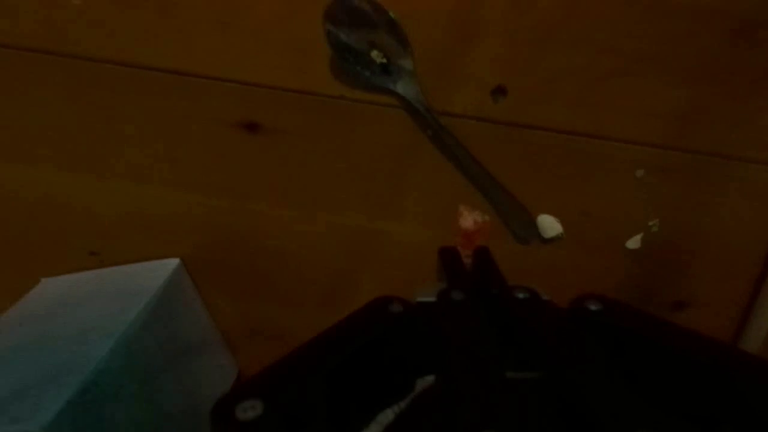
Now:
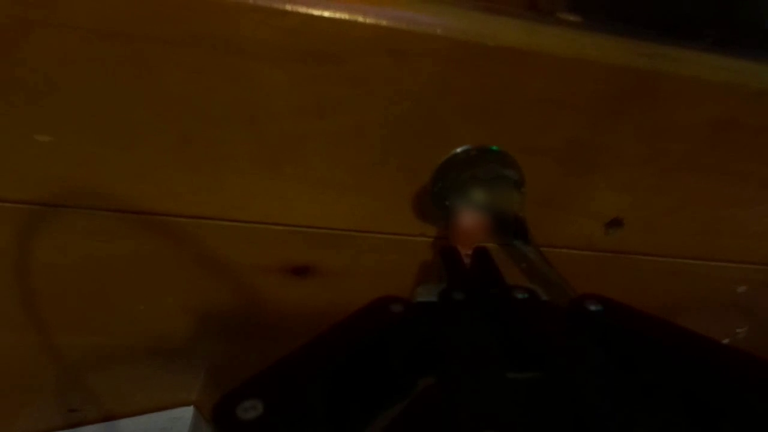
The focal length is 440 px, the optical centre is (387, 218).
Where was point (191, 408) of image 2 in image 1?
[177, 259]
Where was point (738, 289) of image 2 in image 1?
[633, 169]
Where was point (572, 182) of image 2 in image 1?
[455, 49]
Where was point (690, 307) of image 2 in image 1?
[591, 187]
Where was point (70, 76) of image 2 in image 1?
out of view
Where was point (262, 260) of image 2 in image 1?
[223, 115]
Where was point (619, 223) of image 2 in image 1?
[503, 91]
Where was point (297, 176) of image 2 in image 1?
[243, 39]
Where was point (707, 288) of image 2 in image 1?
[602, 166]
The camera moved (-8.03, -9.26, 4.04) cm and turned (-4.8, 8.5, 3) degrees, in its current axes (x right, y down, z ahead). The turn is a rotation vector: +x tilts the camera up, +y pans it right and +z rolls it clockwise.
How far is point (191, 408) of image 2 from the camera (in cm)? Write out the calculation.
In image 1: (177, 259)
Lens distortion: small
Without the rotation = (177, 259) rotated by (4.8, -8.5, -3) degrees = (93, 238)
Parallax in y = 238 − 408 = -170 px
Pixels from centre = 238 − 218 = 20 px
Depth = (focal length × move down − pixels from centre × move ahead) ÷ parallax = (440 × (-9.26) − 20 × 4.04) ÷ (-170) = (-4074.4 − 80.8) ÷ (-170) = -4155.2 ÷ (-170) = 24.4 cm
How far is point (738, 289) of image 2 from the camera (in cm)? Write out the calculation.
In image 1: (633, 169)
Lens distortion: small
Without the rotation = (633, 169) rotated by (4.8, -8.5, -3) degrees = (552, 125)
Parallax in x = 552 − 738 = -186 px
Pixels from centre = 552 − 387 = 165 px
Depth = (focal length × move right − pixels from centre × move ahead) ÷ parallax = (440 × (-8.03) − 165 × 4.04) ÷ (-186) = (-3533.2 − 666.6) ÷ (-186) = -4199.8 ÷ (-186) = 22.6 cm
